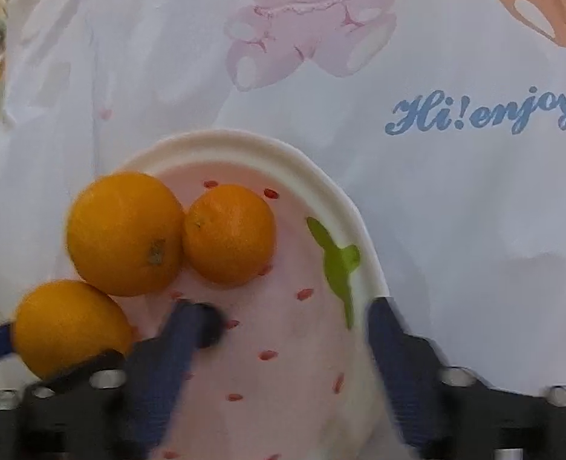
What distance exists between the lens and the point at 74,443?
0.188ft

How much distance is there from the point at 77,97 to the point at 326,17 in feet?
0.63

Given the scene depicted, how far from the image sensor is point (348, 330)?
0.465 feet

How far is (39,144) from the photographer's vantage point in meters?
0.24

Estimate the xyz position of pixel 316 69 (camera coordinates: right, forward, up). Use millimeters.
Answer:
(18, 183, 84)

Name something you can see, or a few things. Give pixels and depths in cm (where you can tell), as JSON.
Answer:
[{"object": "white cloth", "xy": [479, 203], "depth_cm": 13.6}, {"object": "held orange", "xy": [74, 330], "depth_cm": 14.2}, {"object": "plate", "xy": [237, 140], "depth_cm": 17.4}, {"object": "berry", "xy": [210, 324]}]

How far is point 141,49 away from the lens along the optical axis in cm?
23.5

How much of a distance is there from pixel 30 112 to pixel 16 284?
144 millimetres

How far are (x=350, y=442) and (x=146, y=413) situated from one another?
0.08 metres

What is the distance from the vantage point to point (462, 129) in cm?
14.6

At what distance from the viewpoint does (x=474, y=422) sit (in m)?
0.06

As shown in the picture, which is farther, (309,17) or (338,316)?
(309,17)

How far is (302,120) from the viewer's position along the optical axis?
0.590 feet

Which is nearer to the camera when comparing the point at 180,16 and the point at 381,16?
the point at 381,16

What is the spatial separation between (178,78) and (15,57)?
0.28m

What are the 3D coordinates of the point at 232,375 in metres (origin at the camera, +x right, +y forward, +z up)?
(-0.024, 0.168, -0.070)

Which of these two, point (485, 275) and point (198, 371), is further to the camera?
point (198, 371)

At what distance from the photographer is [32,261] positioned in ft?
0.71
